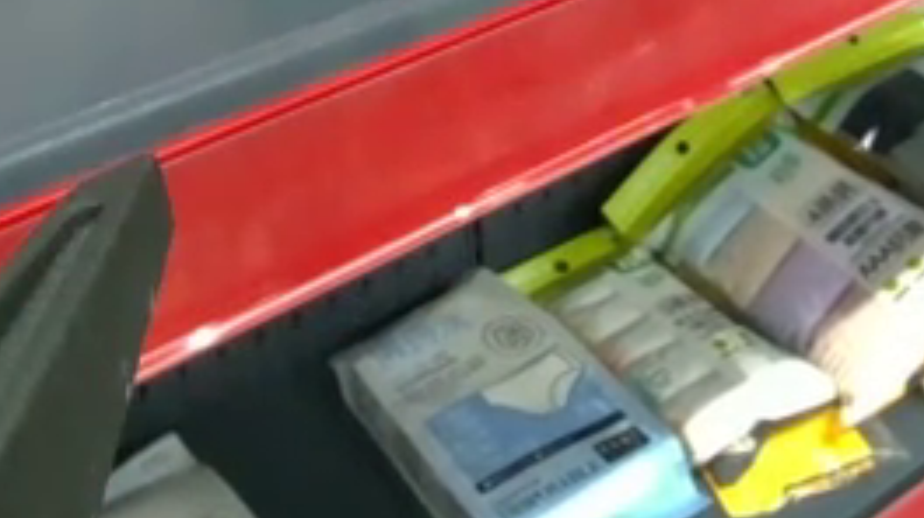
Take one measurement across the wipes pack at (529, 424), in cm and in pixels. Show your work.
Actual span: about 12.7 cm
Edge pixels: (429, 503), (603, 368)
Span in pixels = sqrt((603 - 429)^2 + (503 - 368)^2) = 220 px
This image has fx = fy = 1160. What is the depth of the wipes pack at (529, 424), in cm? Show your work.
Distance = focal length * actual span / span in pixels = 1160 * 12.7 / 220 = 67.0 cm
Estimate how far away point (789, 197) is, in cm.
74.0
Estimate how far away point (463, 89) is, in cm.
25.7
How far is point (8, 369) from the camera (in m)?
0.100
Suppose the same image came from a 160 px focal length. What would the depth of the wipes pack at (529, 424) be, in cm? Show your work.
Distance = focal length * actual span / span in pixels = 160 * 12.7 / 220 = 9.2 cm
